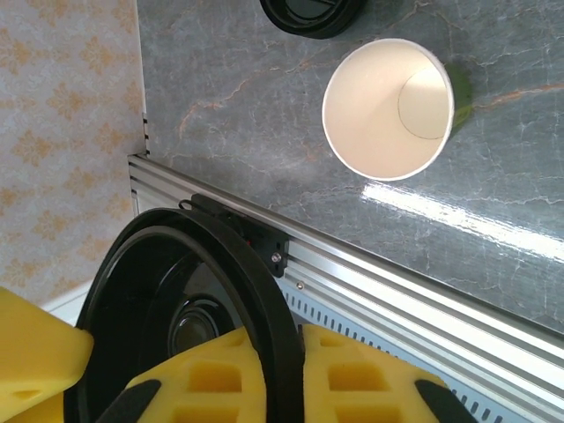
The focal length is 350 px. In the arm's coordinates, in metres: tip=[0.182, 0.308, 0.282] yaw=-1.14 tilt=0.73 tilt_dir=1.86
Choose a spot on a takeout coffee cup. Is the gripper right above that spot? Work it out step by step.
Takeout coffee cup: at (394, 106)
Going straight down, the gripper lands at: (500, 164)
Gap right in the picture ≈ -0.090 m
Gap up in the picture ≈ 0.043 m
Picture right, in the arm's axes = (cos(yaw), sin(yaw)) = (cos(-1.14), sin(-1.14)) = (0.418, -0.909)
Picture up, in the arm's axes = (-sin(yaw), cos(yaw)) = (0.909, 0.418)
Move = gap right * picture right + gap up * picture up = -0.090 * (0.418, -0.909) + 0.043 * (0.909, 0.418) = (0.001, 0.100) m
New position = tip + move = (0.182, 0.308) + (0.001, 0.100) = (0.183, 0.408) m
Length of the move = sqrt(0.001^2 + 0.100^2) = 0.100 m
Lined up (within 0.02 m)? 0.100 >= 0.02, so no
